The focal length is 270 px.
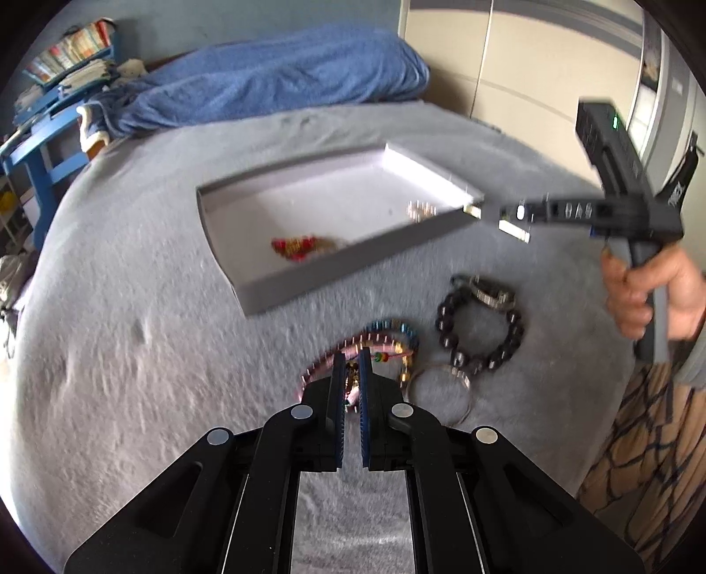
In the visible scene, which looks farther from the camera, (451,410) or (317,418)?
(451,410)

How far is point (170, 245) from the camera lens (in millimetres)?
248

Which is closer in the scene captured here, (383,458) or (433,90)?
(383,458)

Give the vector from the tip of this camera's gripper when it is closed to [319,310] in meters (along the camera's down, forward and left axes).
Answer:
(-0.021, 0.074, 0.025)

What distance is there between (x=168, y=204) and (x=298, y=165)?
19.6 centimetres

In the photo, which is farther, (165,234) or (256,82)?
(256,82)

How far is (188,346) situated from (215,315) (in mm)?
34

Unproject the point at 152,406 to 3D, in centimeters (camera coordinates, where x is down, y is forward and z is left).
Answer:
(7.9, 13.7, 13.9)

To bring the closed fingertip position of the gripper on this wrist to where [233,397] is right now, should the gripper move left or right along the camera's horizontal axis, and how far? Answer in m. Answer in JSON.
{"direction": "left", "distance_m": 0.076}

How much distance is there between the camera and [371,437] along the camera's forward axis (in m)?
0.064

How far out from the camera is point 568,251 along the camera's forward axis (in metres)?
0.287

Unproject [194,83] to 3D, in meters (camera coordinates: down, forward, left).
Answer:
(-0.737, 0.621, 0.559)

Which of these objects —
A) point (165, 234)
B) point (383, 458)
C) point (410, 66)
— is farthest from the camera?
point (410, 66)

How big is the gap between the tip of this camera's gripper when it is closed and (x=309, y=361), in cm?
5.5

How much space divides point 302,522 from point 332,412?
0.095m

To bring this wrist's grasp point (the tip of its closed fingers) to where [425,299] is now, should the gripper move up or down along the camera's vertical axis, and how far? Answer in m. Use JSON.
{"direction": "up", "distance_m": 0.029}

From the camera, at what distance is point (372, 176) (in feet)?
1.178

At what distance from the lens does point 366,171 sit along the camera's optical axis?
1.207 ft

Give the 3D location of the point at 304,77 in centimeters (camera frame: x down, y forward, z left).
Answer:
(-78.8, 75.6, 17.9)

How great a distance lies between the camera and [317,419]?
0.071m

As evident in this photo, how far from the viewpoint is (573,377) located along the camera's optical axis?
0.164 m

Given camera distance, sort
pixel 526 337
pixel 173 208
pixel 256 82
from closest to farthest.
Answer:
pixel 526 337
pixel 173 208
pixel 256 82

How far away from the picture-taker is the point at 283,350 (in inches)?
7.07

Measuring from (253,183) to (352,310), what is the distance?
8.51 inches

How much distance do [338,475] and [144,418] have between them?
13.5 centimetres

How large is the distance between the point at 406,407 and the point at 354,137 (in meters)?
0.563

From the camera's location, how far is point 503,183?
0.412 m
